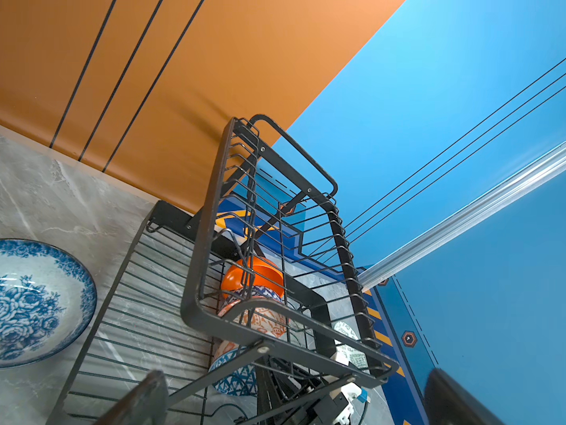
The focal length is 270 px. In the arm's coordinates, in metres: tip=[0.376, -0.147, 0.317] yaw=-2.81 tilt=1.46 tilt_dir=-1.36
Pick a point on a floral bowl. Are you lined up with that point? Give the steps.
Floral bowl: at (6, 304)
Spot straight below the gripper: below the picture
Gap right in the picture ≈ -0.117 m
Gap up in the picture ≈ 0.136 m
Picture right, in the arm's axes = (cos(yaw), sin(yaw)) = (cos(-2.81), sin(-2.81)) = (-0.946, -0.326)
Picture up, in the arm's axes = (-sin(yaw), cos(yaw)) = (0.326, -0.946)
Move = gap right × picture right + gap up × picture up = -0.117 × (-0.946, -0.326) + 0.136 × (0.326, -0.946) = (0.155, -0.091) m
Goal = tip + move = (0.376, -0.147) + (0.155, -0.091) = (0.531, -0.238) m
Length of the move = √(0.155² + (-0.091)²) = 0.180 m
Lined up (within 0.02 m)? 0.180 ≥ 0.02, so no
